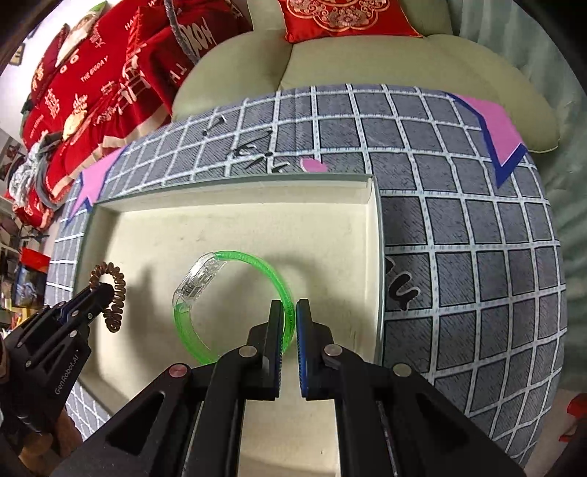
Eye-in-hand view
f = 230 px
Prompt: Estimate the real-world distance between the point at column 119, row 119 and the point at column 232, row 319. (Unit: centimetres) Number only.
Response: 89.9

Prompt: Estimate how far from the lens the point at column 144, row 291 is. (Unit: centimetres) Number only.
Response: 17.2

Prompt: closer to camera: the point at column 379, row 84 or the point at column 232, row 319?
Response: point at column 232, row 319

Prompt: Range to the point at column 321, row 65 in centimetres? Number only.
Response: 36.6

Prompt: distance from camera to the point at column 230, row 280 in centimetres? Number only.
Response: 15.7

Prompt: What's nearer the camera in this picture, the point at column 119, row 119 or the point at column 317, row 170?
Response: point at column 317, row 170

